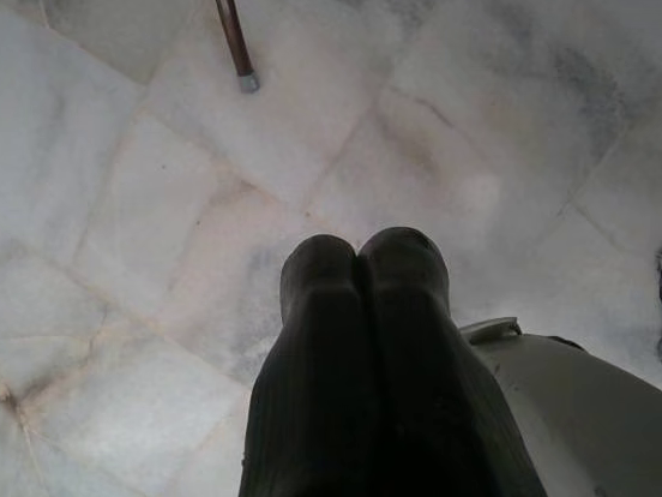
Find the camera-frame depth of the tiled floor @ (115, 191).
Roughly 663 mm
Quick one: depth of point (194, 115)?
Roughly 644 mm
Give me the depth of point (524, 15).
Roughly 603 mm
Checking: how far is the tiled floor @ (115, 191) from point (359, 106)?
Roughly 348 mm
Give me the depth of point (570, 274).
Roughly 616 mm
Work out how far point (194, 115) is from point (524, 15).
Roughly 437 mm
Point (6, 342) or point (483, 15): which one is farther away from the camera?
Point (6, 342)
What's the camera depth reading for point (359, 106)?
Roughly 625 mm
